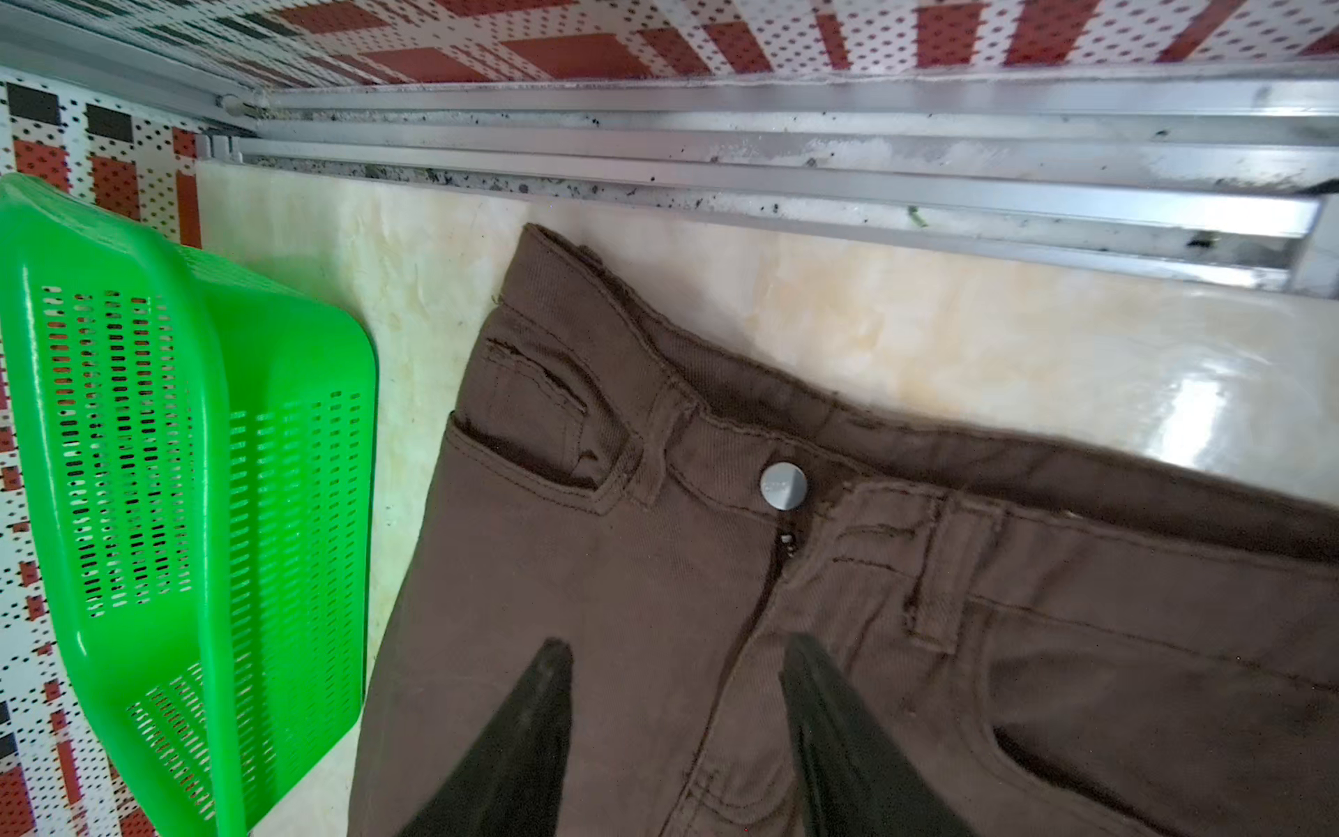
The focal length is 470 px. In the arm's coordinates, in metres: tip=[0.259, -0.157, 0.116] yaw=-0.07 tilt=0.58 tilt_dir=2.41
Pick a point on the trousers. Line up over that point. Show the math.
Trousers: at (1071, 612)
Going straight down, the gripper lands at: (792, 523)
Gap right in the picture ≈ 0.088 m
Gap up in the picture ≈ -0.014 m
Picture right, in the arm's axes = (cos(yaw), sin(yaw)) = (cos(-0.07), sin(-0.07)) = (0.998, -0.070)
Picture up, in the arm's axes = (-sin(yaw), cos(yaw)) = (0.070, 0.998)
Move = gap right × picture right + gap up × picture up = 0.088 × (0.998, -0.070) + (-0.014) × (0.070, 0.998) = (0.087, -0.020) m
Target = tip + move = (0.259, -0.157) + (0.087, -0.020) = (0.346, -0.177) m
Length of the move = √(0.087² + (-0.020)²) = 0.089 m
Lined up already (within 0.02 m)? 0.089 ≥ 0.02, so no
